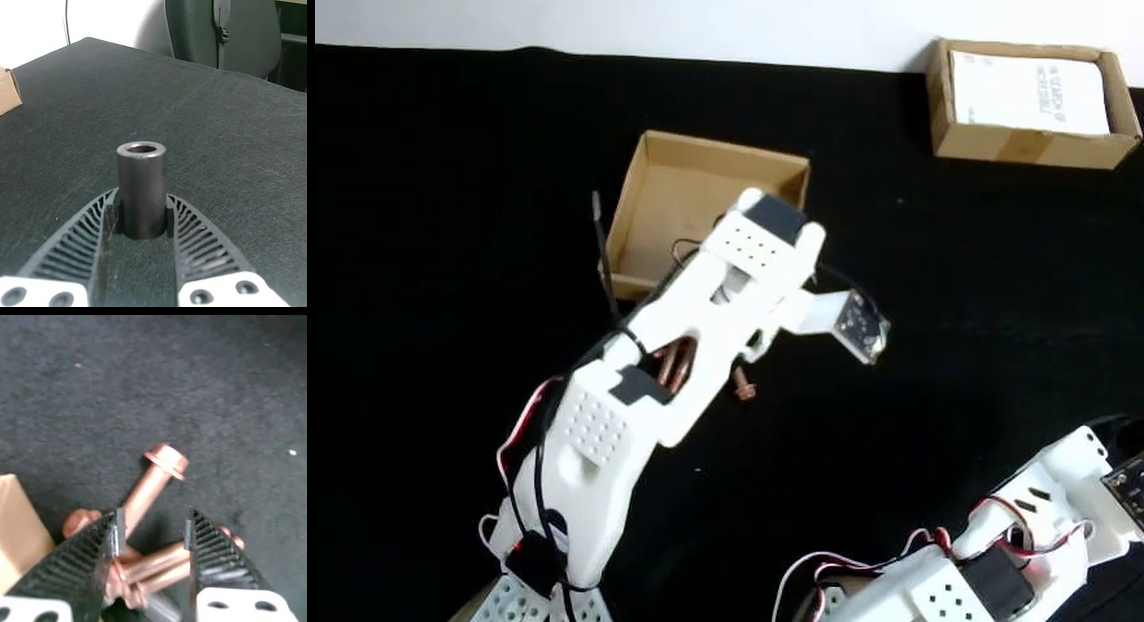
The spot at pixel (57, 468) is how far from the camera? Spell it out.
=> Five inches.
Less than 3 inches between the lens and the spot at pixel (239, 332)? (yes/no)
=> No.
Estimate the distance between the camera and the copper bolts near (152, 485). Spell it out.
=> Six inches.
what depth is the spot at pixel (124, 419) at
Spell it out.
=> Five inches.
Depth-wise, the spot at pixel (47, 325) or the spot at pixel (217, 364): which comes first?
=> The spot at pixel (47, 325).
Distance between the copper bolts near (152, 485) and the spot at pixel (47, 325) please
Spell it out.
=> Three inches.
